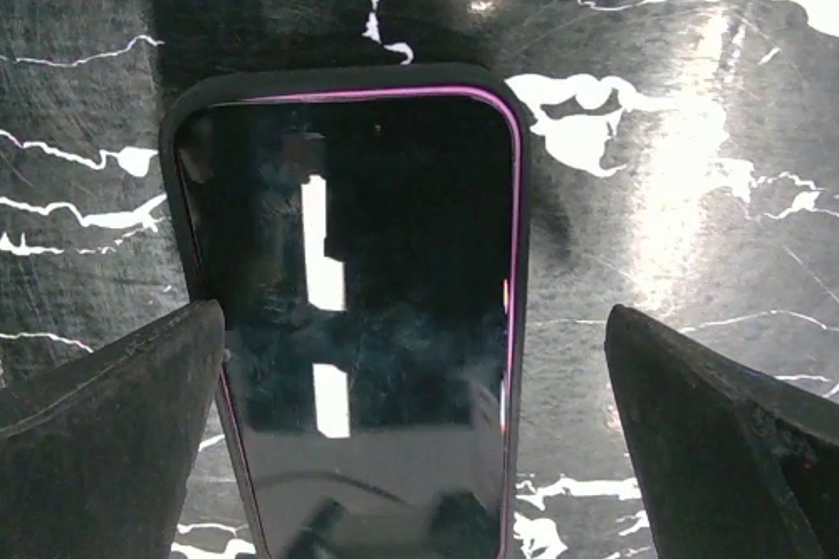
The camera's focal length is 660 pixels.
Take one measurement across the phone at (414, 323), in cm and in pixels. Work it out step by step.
True size: about 7.1 cm
Opposite edges: (225, 323), (522, 323)
Size in the image = 522 - 225 = 297 px
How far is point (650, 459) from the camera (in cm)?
12.2
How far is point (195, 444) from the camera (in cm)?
13.6
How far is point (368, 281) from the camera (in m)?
0.151
